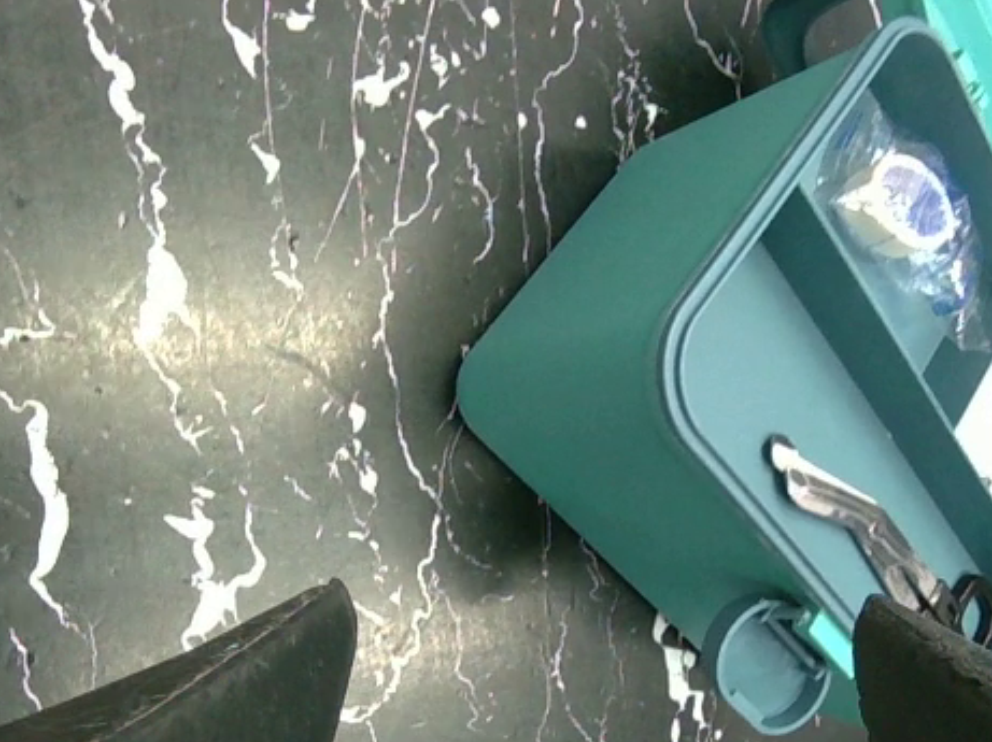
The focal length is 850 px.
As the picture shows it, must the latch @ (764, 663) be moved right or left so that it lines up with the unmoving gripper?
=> left
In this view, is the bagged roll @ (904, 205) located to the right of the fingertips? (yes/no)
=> yes
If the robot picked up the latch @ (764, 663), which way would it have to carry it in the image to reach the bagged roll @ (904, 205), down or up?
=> up
